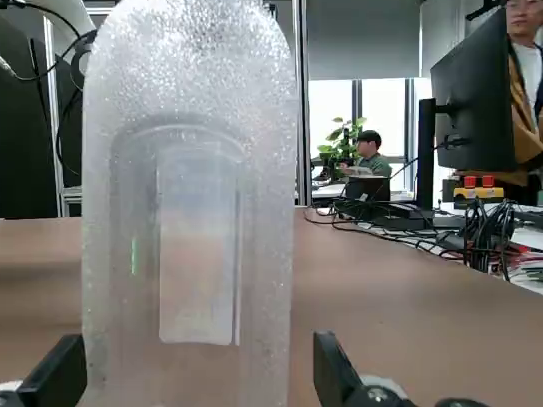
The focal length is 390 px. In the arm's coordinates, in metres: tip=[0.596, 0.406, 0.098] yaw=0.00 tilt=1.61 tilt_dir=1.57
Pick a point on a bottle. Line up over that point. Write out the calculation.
Bottle: pixel (190, 101)
Spot straight below the gripper: below the image
Offset right in the image ~ 0.000 m
Offset up in the image ~ -0.019 m, ignoring height (the point only appears above the landing spot because of the viewpoint)
Image right, in the arm's axes = (cos(yaw), sin(yaw)) = (cos(0.00), sin(0.00)) = (1.000, 0.000)
Image up, in the arm's axes = (-sin(yaw), cos(yaw)) = (0.000, 1.000)
Move = offset right * image right + offset up * image up = 0.000 * (1.000, 0.000) + (-0.019) * (0.000, 1.000) = (0.000, -0.019) m
Goal = tip + move = (0.596, 0.406) + (0.000, -0.019) = (0.596, 0.387) m
Distance to move = sqrt(0.000**2 + (-0.019)**2) = 0.019 m
Already lined up (within 0.02 m)? 0.019 < 0.02, so yes
